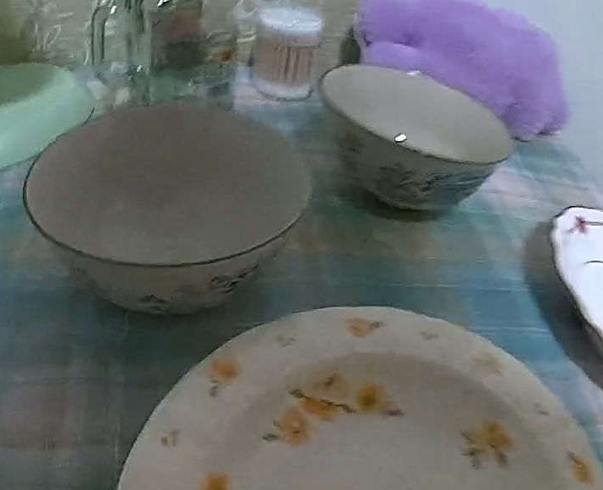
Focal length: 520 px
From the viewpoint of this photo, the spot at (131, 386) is 0.216 meters away.
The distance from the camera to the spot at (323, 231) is 0.317 meters.
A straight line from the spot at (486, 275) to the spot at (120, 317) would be 0.221 meters long.
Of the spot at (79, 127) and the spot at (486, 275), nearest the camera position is the spot at (79, 127).
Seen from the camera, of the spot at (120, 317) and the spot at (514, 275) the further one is the spot at (514, 275).
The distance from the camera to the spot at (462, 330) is 0.232 meters.
